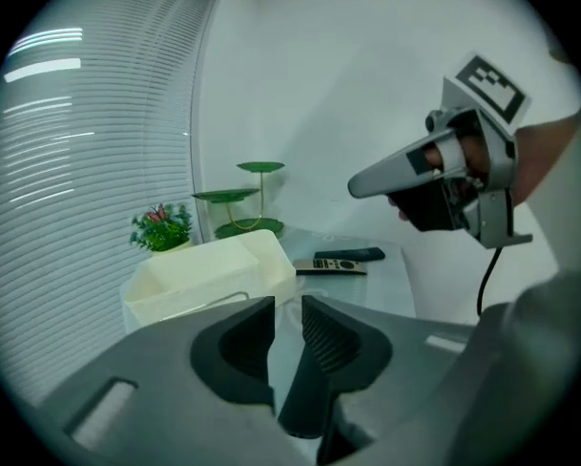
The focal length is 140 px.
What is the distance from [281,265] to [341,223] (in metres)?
0.349

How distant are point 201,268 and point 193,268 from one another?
1.6 cm

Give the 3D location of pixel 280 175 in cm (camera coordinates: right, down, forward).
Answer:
(-4.5, -25.0, 59.5)

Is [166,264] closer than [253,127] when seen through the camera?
Yes

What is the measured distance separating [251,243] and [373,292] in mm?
263

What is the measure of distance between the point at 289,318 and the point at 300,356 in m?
0.067

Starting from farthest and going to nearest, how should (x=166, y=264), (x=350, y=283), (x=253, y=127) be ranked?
(x=253, y=127), (x=350, y=283), (x=166, y=264)

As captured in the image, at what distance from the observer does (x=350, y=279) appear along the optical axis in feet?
0.973

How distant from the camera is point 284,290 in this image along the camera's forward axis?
0.781 feet

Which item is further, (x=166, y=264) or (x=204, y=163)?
(x=204, y=163)

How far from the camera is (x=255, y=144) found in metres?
0.607

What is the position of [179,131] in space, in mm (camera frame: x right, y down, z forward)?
(-368, -336, 346)

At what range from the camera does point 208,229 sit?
492 millimetres

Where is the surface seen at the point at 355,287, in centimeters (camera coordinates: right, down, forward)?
(13.2, 11.3, 27.0)

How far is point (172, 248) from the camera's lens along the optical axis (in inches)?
11.22

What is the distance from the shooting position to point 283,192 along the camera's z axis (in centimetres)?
61.1

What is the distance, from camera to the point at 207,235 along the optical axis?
0.491 metres

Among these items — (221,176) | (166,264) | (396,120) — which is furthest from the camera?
(221,176)

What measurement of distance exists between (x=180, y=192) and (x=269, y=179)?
1.210 ft

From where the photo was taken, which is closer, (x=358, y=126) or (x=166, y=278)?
(x=166, y=278)

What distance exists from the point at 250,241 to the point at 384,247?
41.2 centimetres

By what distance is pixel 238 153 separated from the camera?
54.3 cm

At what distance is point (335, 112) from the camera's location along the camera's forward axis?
0.406 meters
